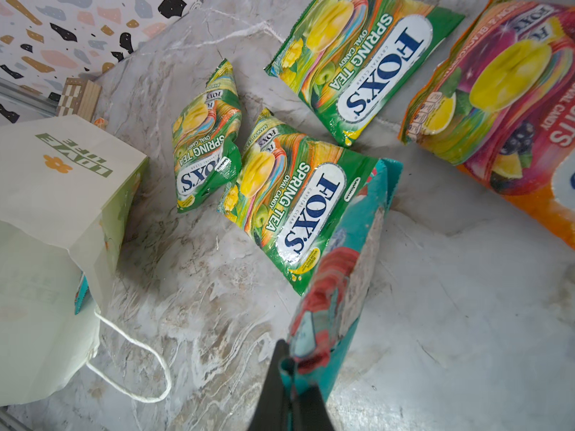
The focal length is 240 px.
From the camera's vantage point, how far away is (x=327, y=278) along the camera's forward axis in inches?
3.40

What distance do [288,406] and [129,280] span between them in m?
0.42

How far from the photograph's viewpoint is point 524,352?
0.17 metres

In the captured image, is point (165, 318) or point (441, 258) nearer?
point (441, 258)

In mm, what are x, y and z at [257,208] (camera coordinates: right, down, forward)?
(-32, -6, 254)

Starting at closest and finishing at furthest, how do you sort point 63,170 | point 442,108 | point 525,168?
point 525,168 → point 442,108 → point 63,170

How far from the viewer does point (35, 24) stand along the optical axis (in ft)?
1.62

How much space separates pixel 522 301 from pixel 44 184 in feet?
1.34

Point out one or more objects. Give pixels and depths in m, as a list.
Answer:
- pink-orange packet (548, 112): 0.154 m

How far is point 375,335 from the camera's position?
21.2 cm

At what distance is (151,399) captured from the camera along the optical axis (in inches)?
12.96

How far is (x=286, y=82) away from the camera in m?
0.28

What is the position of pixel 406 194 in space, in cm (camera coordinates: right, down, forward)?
(10.7, -1.8, 21.6)

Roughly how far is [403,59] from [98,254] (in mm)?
333

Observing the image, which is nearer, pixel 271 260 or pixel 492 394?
pixel 492 394

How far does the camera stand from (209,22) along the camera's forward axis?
1.321 ft

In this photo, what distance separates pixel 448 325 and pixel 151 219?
409 mm

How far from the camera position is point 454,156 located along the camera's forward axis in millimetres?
180
